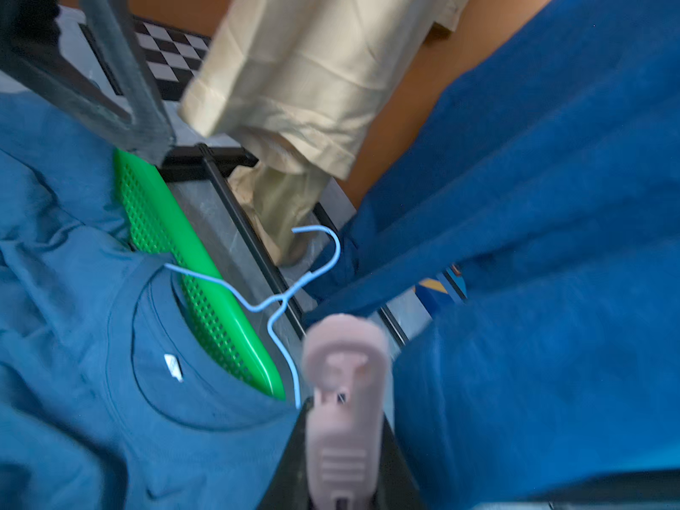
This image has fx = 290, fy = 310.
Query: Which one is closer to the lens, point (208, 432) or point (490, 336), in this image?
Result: Point (490, 336).
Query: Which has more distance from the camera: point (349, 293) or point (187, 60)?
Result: Point (187, 60).
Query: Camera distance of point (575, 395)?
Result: 8.3cm.
